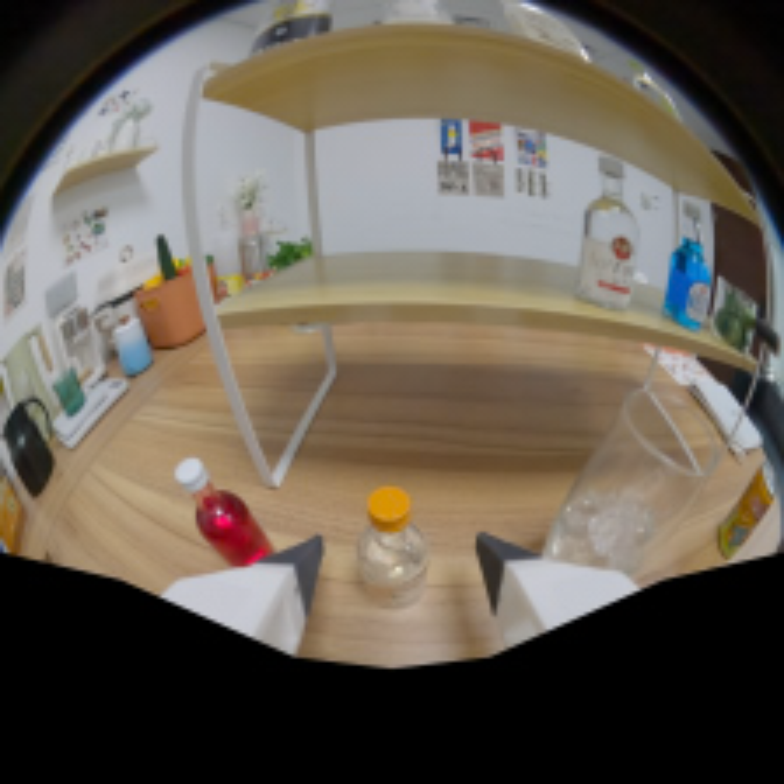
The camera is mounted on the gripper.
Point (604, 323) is 0.156m above the table.
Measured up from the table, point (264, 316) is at 0.153m.
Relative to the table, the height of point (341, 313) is 0.153m.
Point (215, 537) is 0.057m above the table.
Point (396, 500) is 0.097m above the table.
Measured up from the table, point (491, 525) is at 0.000m.
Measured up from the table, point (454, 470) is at 0.000m.
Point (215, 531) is 0.061m above the table.
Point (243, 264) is 0.136m above the table.
